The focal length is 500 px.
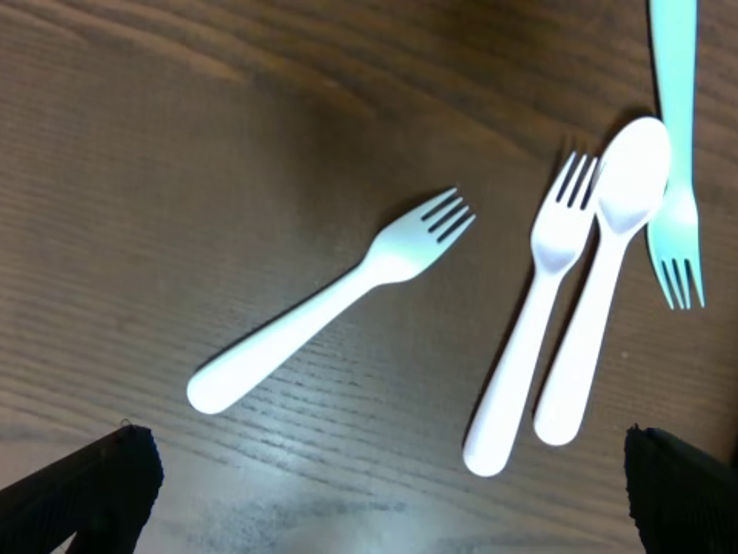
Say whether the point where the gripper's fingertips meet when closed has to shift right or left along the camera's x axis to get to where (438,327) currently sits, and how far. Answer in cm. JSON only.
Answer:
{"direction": "right", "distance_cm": 3.2}

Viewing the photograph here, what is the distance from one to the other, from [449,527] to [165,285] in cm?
18.4

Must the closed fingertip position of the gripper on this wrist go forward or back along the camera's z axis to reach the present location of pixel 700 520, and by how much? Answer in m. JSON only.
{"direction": "back", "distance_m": 0.023}

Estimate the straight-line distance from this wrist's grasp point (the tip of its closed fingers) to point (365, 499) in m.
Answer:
0.172

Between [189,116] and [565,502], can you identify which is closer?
[189,116]

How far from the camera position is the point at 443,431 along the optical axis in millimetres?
246

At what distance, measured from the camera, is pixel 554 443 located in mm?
243

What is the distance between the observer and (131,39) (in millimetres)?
226

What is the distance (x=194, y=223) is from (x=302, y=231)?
0.050 m

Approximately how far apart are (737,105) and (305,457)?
272 millimetres

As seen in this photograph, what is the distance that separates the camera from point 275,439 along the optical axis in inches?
9.64

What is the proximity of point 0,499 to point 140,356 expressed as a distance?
184 mm

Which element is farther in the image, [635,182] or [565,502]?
[565,502]

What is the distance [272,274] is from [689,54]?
0.221 metres

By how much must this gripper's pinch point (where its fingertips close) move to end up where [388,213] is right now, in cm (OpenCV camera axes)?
(0.7, -6.4, 14.0)

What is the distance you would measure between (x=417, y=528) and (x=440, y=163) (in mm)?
181

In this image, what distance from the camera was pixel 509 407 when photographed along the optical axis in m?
0.242

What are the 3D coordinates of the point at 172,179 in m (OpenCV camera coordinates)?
(-0.090, -0.045, 0.232)

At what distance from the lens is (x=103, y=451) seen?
0.081 m

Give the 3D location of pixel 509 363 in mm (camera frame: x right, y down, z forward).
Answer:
(69, 42, 241)

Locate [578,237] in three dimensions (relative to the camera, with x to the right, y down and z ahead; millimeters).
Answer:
(100, -19, 234)

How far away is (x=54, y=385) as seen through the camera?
240mm

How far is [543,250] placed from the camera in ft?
0.772

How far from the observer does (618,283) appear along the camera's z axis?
241 millimetres
